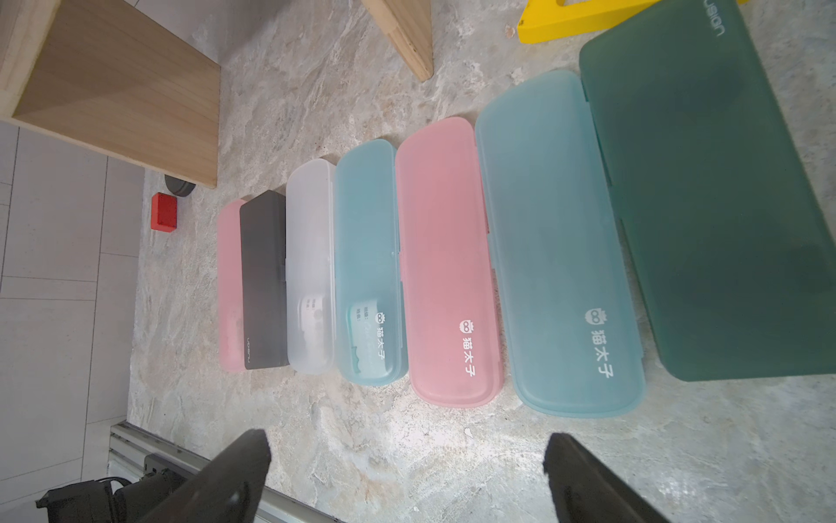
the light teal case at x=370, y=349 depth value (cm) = 27.3
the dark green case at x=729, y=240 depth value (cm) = 15.1
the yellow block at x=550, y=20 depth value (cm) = 21.1
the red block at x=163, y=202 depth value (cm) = 53.3
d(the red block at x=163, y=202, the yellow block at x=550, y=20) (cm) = 63.3
